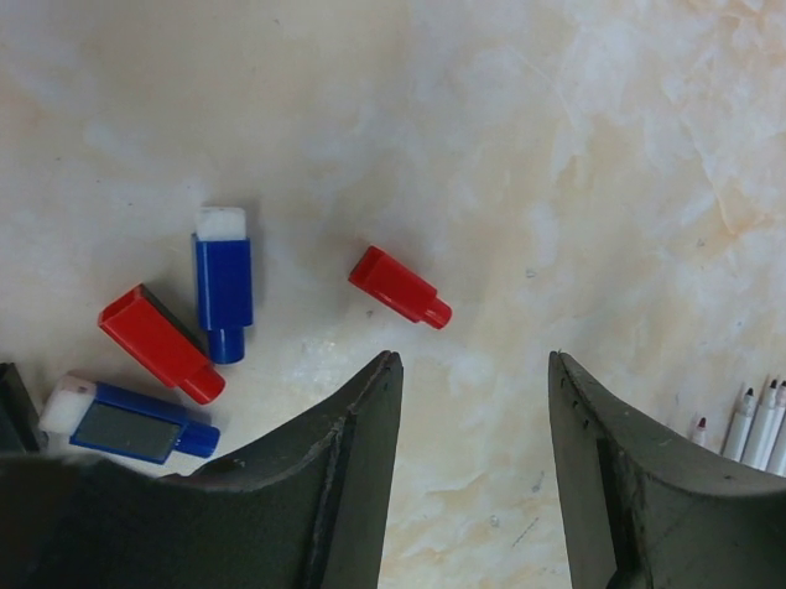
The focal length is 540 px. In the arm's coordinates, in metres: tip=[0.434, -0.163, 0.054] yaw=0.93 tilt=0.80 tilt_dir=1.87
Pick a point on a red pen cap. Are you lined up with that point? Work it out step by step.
Red pen cap: pixel (135, 321)
Where the gripper would land, going straight down: (414, 329)
Offset right in the picture ≈ -0.079 m
Offset up in the picture ≈ 0.019 m
Picture right, in the arm's axes = (cos(yaw), sin(yaw)) = (cos(0.93), sin(0.93)) = (0.598, 0.802)
Picture up, in the arm's axes = (-sin(yaw), cos(yaw)) = (-0.802, 0.598)
Move = offset right × picture right + offset up × picture up = -0.079 × (0.598, 0.802) + 0.019 × (-0.802, 0.598) = (-0.062, -0.052) m
New position = tip + move = (0.434, -0.163) + (-0.062, -0.052) = (0.372, -0.215) m
Length of the move = √((-0.062)² + (-0.052)²) = 0.081 m
Lined up (within 0.02 m)? 0.081 ≥ 0.02, so no
